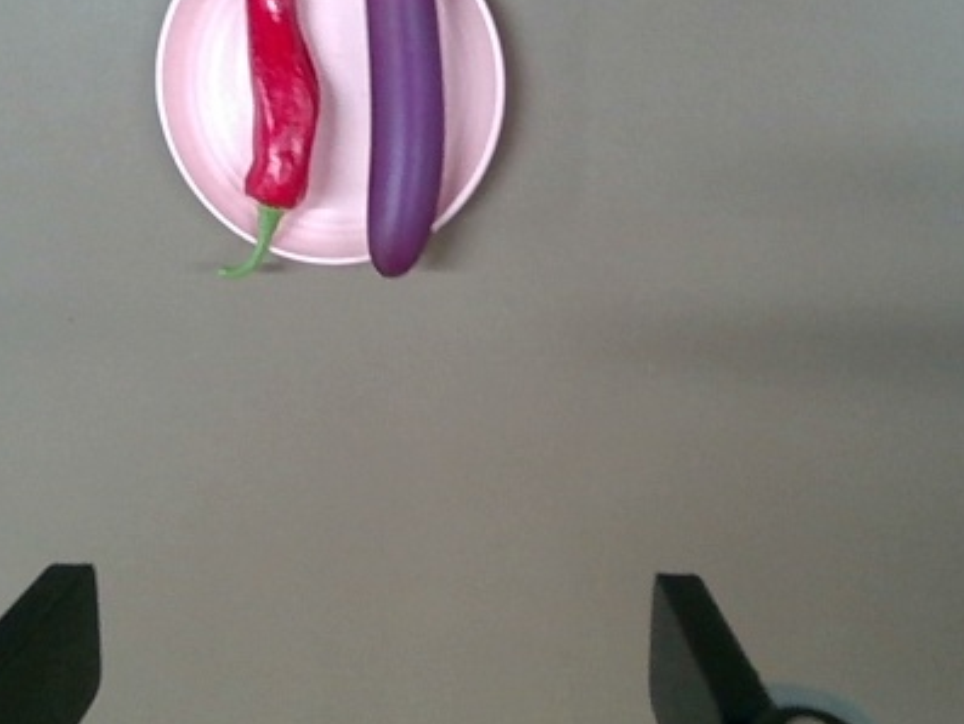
- wrist-cam gripper alignment to the pink plate at (212, 81) (mm; count right and up as positive): -120, 139
- the pink plate at (212, 81) forward separation from the gripper tips along the gripper's axis (mm): 396
